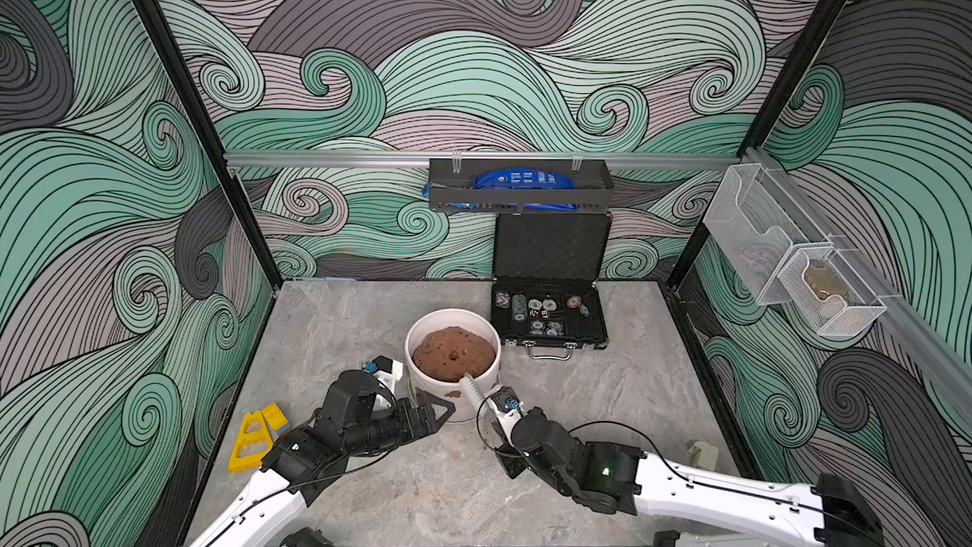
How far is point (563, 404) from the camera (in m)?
0.980
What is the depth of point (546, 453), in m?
0.547
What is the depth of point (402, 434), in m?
0.642
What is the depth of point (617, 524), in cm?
81.3
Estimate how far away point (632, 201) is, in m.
1.078
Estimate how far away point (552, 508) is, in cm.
83.4
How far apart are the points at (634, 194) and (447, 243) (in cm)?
50.4
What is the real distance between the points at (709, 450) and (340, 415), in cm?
77.0
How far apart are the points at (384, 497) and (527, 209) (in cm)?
66.6
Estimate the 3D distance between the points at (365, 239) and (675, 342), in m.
0.875
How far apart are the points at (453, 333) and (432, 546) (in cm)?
43.5
